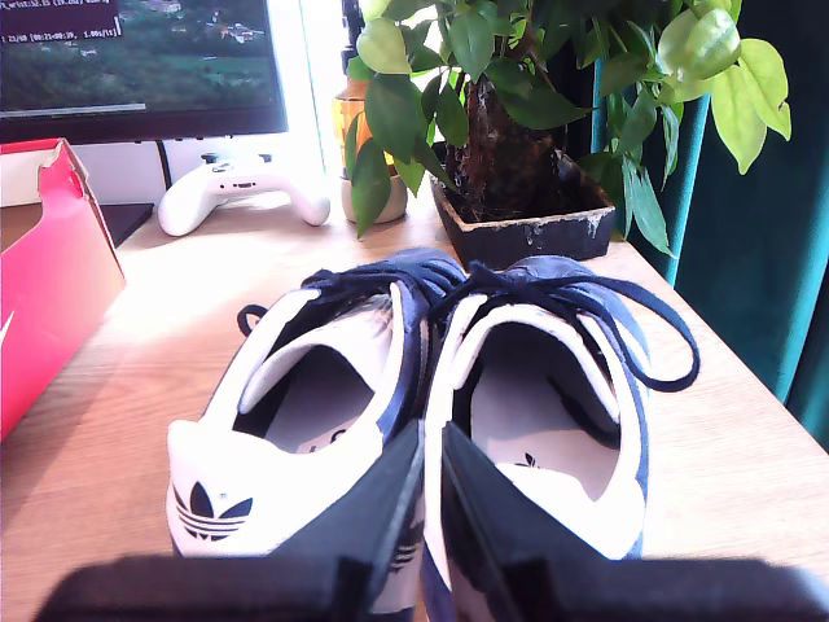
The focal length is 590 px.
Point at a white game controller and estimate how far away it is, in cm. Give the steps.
Position in the image: (216, 182)
Opposite edges: (163, 197), (326, 185)
Size in the image = √((326 - 163)² + (197 - 185)²) = 163 px
Physical size ≈ 14.9 cm
Distance = focal length · physical size / size in the image = 590 · 14.9 / 163 = 53.9 cm
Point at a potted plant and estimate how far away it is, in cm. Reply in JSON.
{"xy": [663, 52], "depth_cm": 36.9}
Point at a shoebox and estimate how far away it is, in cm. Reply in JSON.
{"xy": [61, 277], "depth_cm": 36.6}
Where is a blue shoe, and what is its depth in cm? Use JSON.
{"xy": [531, 333], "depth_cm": 23.3}
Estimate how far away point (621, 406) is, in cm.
20.8
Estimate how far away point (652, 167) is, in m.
0.530
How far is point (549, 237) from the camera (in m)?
0.450
